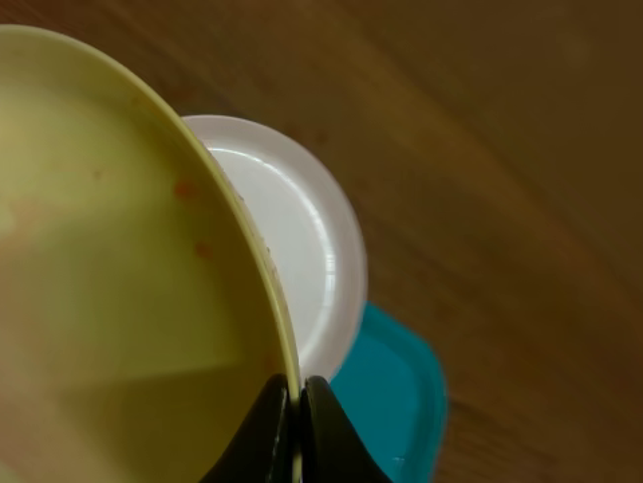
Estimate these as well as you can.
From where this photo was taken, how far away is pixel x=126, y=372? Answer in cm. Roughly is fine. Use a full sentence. In this image, the depth of pixel x=126, y=372 is roughly 11 cm.
